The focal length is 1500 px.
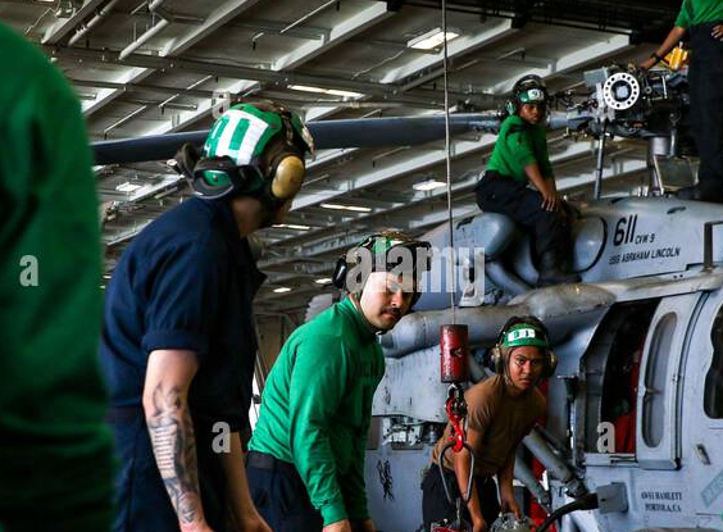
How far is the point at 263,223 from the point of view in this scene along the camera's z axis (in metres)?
3.40

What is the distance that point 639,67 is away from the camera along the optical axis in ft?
34.7

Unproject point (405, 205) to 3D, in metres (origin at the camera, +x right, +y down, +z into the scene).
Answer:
(0.85, -1.15, 28.94)

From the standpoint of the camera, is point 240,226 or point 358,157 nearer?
point 240,226

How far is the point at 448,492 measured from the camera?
30.7ft

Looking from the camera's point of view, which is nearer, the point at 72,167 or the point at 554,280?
the point at 72,167

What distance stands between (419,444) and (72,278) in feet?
34.8

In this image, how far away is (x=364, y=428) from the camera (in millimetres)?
5295

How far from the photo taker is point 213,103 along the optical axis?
67.4 ft

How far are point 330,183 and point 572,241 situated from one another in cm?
1739

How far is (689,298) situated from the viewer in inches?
368

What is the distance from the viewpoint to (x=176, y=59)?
64.0 ft

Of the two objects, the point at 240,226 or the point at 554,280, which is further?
the point at 554,280

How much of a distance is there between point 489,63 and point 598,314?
10889mm

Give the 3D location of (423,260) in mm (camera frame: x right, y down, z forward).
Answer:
(471, -37, 11355)

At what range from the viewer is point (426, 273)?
37.5 ft

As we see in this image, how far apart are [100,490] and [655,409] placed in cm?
834

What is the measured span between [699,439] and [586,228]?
225 centimetres

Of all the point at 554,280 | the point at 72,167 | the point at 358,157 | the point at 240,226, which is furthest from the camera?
the point at 358,157

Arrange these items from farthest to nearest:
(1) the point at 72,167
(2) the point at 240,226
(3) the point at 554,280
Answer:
(3) the point at 554,280
(2) the point at 240,226
(1) the point at 72,167

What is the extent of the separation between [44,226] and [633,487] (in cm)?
856

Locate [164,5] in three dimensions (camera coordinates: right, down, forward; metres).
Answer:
(-2.31, -3.06, 17.98)

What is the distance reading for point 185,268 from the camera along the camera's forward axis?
320 cm
